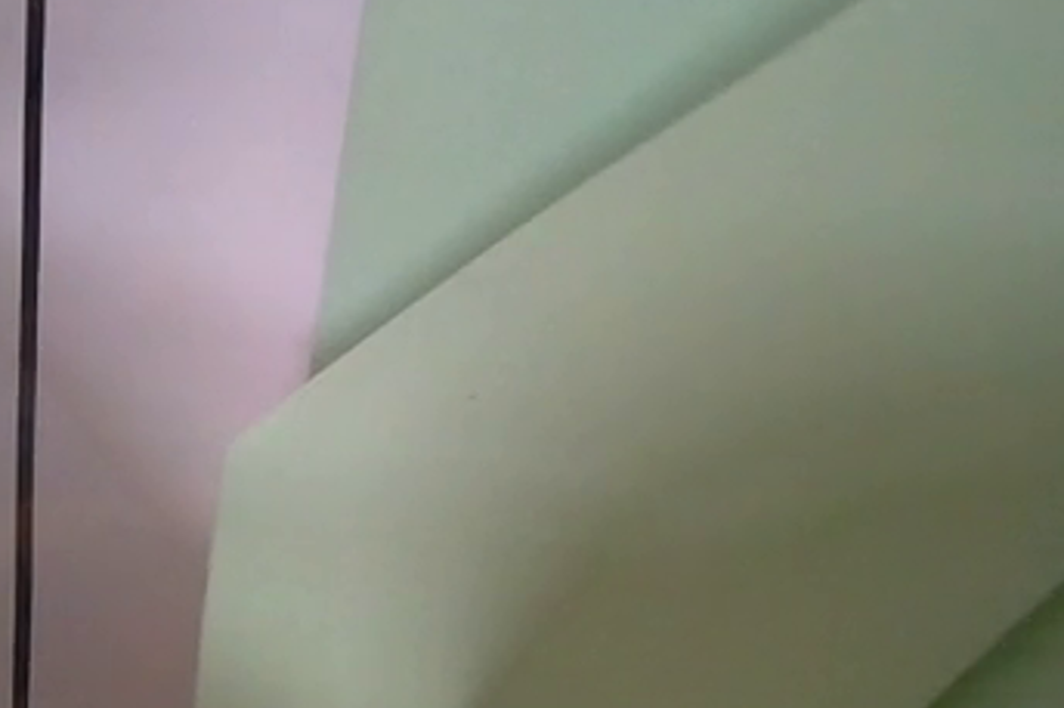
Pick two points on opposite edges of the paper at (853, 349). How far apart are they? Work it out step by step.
Actual span ≈ 3.5 cm
Edge pixels: (688, 120), (1036, 601)
Apparent span = √((1036 - 688)² + (601 - 120)²) = 594 px
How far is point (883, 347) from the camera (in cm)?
7.0
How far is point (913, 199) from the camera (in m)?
0.068
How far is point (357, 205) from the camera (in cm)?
10.0
